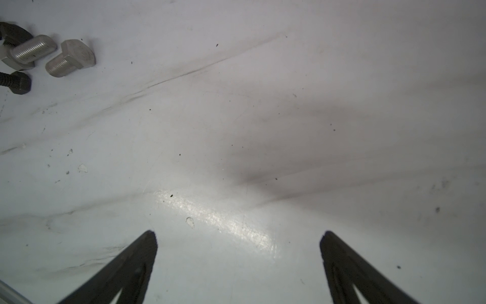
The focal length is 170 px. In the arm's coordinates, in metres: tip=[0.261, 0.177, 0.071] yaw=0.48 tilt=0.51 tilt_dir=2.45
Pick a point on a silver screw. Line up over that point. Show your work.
Silver screw: pixel (41, 45)
Going straight down, the gripper lands at: (249, 204)
Error right in the picture ≈ -0.223 m
Error up in the picture ≈ 0.149 m
Picture right, in the arm's axes = (cos(yaw), sin(yaw)) = (cos(0.48), sin(0.48)) = (0.887, 0.462)
Picture up, in the arm's axes = (-sin(yaw), cos(yaw)) = (-0.462, 0.887)
Move = error right * picture right + error up * picture up = -0.223 * (0.887, 0.462) + 0.149 * (-0.462, 0.887) = (-0.267, 0.029) m
New position = tip + move = (0.261, 0.177) + (-0.267, 0.029) = (-0.006, 0.206) m
Length of the move = sqrt((-0.267)^2 + 0.029^2) = 0.269 m
Lined up to begin with (within 0.02 m)? 0.269 >= 0.02, so no
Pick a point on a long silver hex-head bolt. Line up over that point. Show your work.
Long silver hex-head bolt: pixel (76, 57)
Going straight down, the gripper lands at: (249, 204)
Error right in the picture ≈ -0.166 m
Error up in the picture ≈ 0.129 m
Picture right, in the arm's axes = (cos(yaw), sin(yaw)) = (cos(0.48), sin(0.48)) = (0.887, 0.462)
Picture up, in the arm's axes = (-sin(yaw), cos(yaw)) = (-0.462, 0.887)
Move = error right * picture right + error up * picture up = -0.166 * (0.887, 0.462) + 0.129 * (-0.462, 0.887) = (-0.207, 0.038) m
New position = tip + move = (0.261, 0.177) + (-0.207, 0.038) = (0.054, 0.215) m
Length of the move = sqrt((-0.207)^2 + 0.038^2) = 0.210 m
Lined up to begin with (within 0.02 m)? 0.210 >= 0.02, so no
